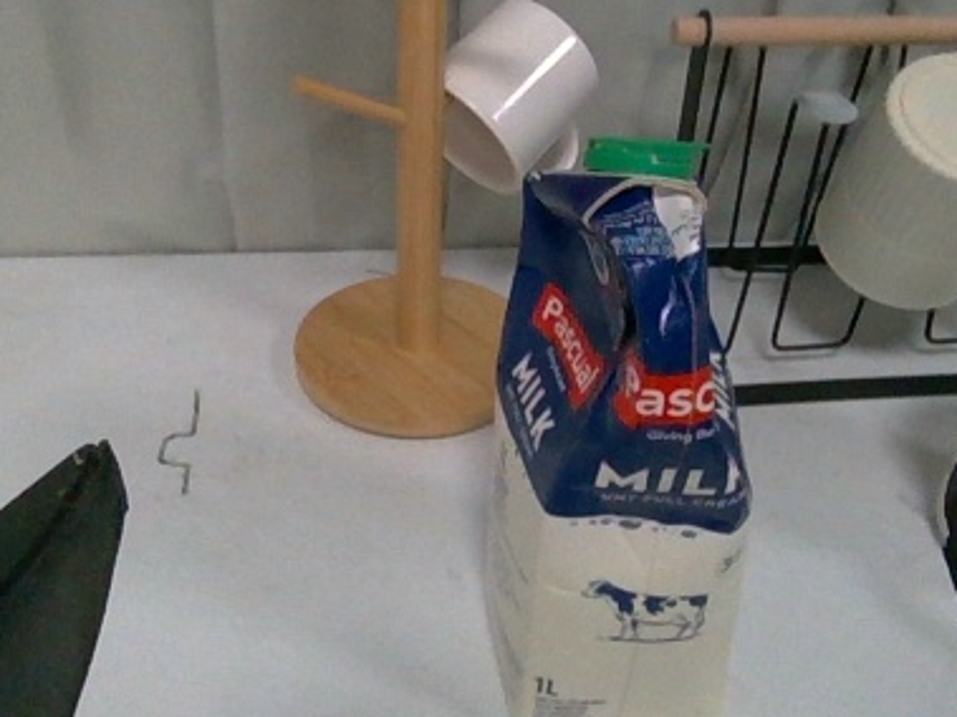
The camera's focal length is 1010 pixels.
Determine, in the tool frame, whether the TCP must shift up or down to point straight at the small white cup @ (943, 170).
down
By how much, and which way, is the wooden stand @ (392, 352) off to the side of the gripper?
24 mm to the left
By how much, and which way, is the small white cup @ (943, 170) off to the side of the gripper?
201 mm to the right
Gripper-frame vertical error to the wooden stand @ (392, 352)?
233 mm down
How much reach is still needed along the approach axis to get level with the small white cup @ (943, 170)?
about 288 mm
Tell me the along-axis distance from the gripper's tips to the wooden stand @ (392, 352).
about 337 mm
